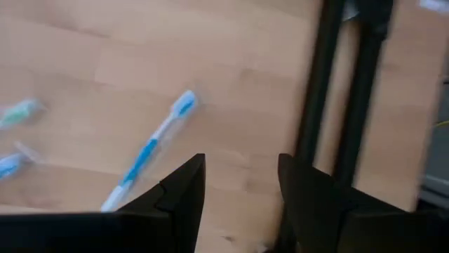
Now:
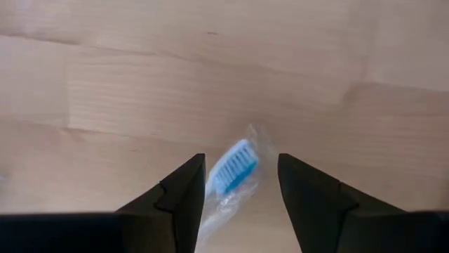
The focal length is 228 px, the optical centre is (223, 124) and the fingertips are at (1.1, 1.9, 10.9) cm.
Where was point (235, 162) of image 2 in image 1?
[184, 101]
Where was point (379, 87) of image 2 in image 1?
[256, 71]
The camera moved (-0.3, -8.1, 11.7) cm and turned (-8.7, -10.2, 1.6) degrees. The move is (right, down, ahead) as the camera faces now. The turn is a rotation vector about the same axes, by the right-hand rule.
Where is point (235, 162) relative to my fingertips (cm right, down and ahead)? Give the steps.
Same point in image 1: (184, 101)
Lens distortion: small
Without the rotation = (184, 101) rotated by (8.7, 10.2, -1.6) degrees = (223, 66)
Disparity in y = 66 − 162 = -96 px
Pixels from centre = 66 − 124 = -58 px
Depth = (focal length × move down − pixels from centre × move ahead) / disparity = (228 × (-8.1) − (-58) × 11.7) / (-96) = (-1846.8 − (-678.6)) / (-96) = -1168.2 / (-96) = 12.2 cm
Right of the camera = (x − centre x) × depth / focal length = (235 − 223) × 12.2 / 228 = 0.6 cm
Down from the camera = (y − centre y) × depth / focal length = (162 − 124) × 12.2 / 228 = 2.0 cm
Offset = (right, down, depth) − fingertips = (0.6, 2.0, 12.2) − (1.1, 1.9, 10.9) = (-0.5, 0.1, 1.3) cm
Would the fingertips close on that exact spot? maybe
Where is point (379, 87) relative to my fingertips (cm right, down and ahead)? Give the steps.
Same point in image 1: (256, 71)
Lens distortion: small
Without the rotation = (256, 71) rotated by (8.7, 10.2, -1.6) degrees = (300, 28)
Disparity in x = 300 − 379 = -79 px
Pixels from centre = 300 − 223 = 77 px
Depth = (focal length × move right − pixels from centre × move ahead) / disparity = (228 × (-0.3) − 77 × 11.7) / (-79) = (-68.4 − 900.9) / (-79) = -969.3 / (-79) = 12.3 cm
Right of the camera = (x − centre x) × depth / focal length = (379 − 223) × 12.3 / 228 = 8.4 cm
Down from the camera = (y − centre y) × depth / focal length = (87 − 124) × 12.3 / 228 = -2.0 cm
Offset = (right, down, depth) − fingertips = (8.4, -2.0, 12.3) − (1.1, 1.9, 10.9) = (7.3, -3.9, 1.4) cm
Would the fingertips close on that exact spot? no
